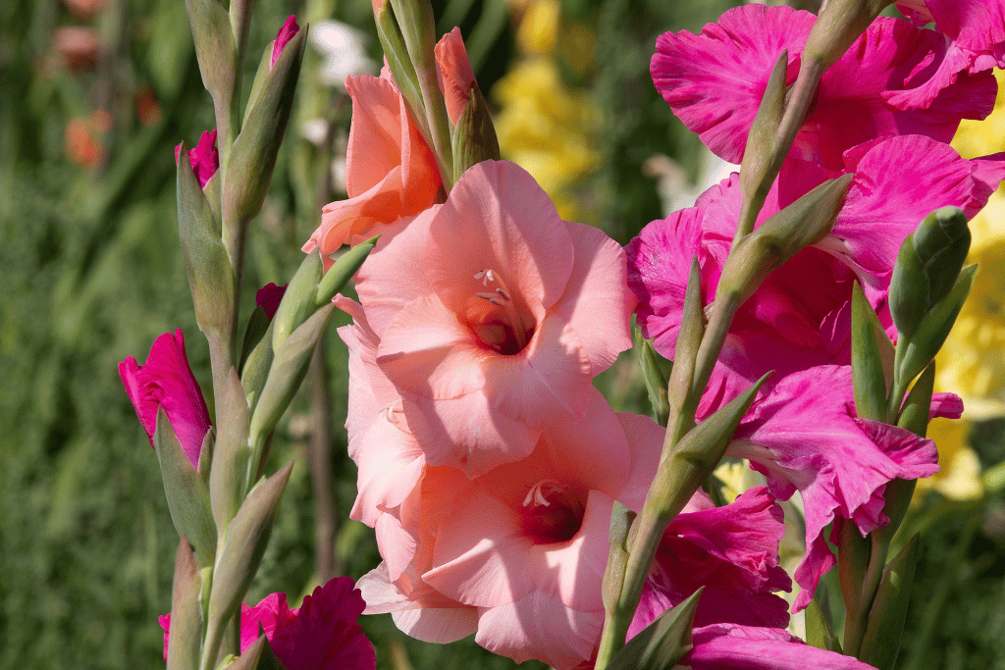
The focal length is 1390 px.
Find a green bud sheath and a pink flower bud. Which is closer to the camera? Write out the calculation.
Green bud sheath: pixel (927, 267), depth ≈ 39.7 cm
Pink flower bud: pixel (168, 392), depth ≈ 48.3 cm
Compare the depths: 39.7 < 48.3
Closer: green bud sheath
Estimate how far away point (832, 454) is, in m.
0.410
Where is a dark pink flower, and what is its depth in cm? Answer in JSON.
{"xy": [828, 456], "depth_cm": 41.0}
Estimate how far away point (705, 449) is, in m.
0.375
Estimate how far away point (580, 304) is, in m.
0.419
